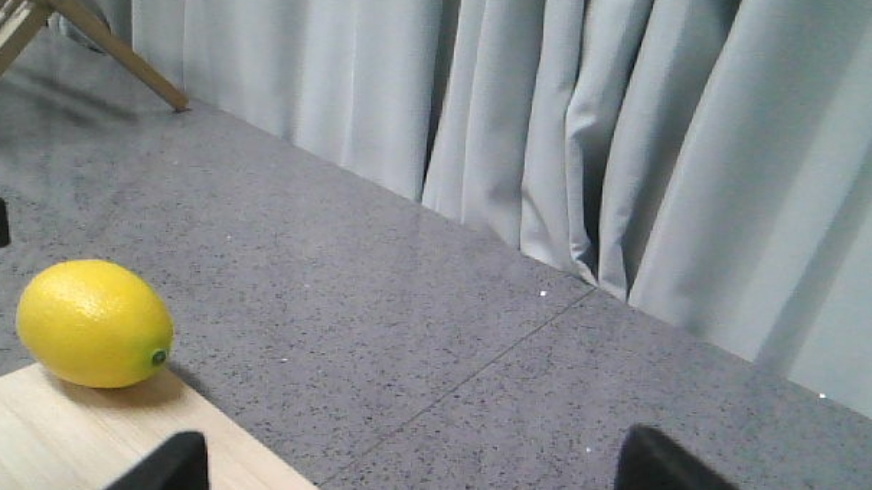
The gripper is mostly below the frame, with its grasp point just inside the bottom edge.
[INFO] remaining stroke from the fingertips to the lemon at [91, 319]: 0.23 m
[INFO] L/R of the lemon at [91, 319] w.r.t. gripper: left
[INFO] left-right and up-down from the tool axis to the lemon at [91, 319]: left by 0.16 m and down by 0.07 m
